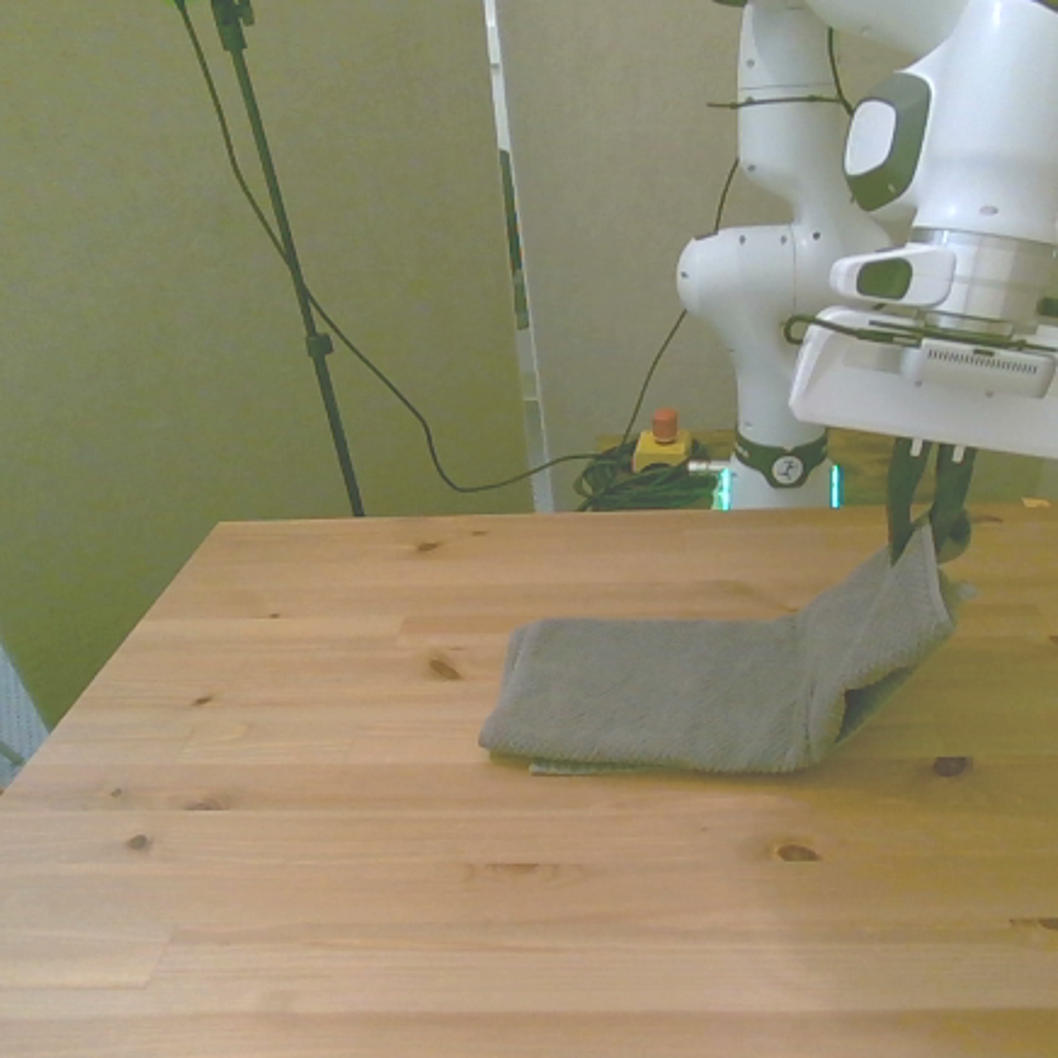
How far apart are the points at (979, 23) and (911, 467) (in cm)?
25.4
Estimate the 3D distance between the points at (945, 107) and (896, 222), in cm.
9.4
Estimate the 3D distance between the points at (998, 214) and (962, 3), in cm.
27.0
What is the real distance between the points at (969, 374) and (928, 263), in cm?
7.8
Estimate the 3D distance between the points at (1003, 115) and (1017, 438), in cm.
18.8
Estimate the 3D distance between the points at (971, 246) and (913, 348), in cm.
6.8
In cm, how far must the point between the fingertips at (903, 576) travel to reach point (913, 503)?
5.6
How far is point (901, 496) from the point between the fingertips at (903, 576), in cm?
6.2
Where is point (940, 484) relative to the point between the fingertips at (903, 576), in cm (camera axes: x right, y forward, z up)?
1.4, -3.5, 6.0
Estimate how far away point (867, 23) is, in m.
0.73
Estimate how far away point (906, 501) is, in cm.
63.2
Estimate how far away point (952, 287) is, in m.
0.56
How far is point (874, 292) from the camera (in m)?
0.57
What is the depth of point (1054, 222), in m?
0.55
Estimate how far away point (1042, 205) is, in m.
0.54
